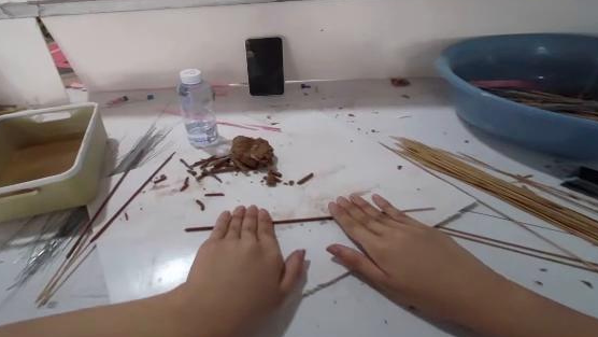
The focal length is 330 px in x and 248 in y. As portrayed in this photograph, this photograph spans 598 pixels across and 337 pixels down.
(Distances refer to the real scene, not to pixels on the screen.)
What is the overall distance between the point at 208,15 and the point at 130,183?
43.5cm

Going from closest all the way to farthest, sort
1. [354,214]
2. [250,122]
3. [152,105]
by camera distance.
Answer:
[354,214], [250,122], [152,105]

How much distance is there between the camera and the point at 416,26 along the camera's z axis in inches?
25.71

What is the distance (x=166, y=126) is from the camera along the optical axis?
24.63 inches

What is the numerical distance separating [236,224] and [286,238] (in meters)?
0.064

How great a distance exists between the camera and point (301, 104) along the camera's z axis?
707 mm

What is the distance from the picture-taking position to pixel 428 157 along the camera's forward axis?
586 mm

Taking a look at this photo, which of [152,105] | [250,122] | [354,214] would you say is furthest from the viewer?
[152,105]

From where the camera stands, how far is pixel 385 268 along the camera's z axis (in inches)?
15.00

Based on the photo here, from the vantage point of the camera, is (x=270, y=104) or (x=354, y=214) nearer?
(x=354, y=214)

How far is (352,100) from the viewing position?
2.372 ft

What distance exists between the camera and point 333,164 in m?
0.551

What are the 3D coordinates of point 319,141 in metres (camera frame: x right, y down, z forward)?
(0.033, -0.064, 0.596)

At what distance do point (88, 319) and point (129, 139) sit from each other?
0.427 meters

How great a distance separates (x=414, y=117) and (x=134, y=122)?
21.99 inches

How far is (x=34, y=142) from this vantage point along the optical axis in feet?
1.746

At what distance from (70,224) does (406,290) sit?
413 mm

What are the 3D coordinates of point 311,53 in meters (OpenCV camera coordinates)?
(0.032, -0.333, 0.710)

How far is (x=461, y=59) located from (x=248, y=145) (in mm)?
513

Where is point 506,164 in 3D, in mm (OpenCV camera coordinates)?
(303, -17, 589)

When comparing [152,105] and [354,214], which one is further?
[152,105]

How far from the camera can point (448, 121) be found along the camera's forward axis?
679mm
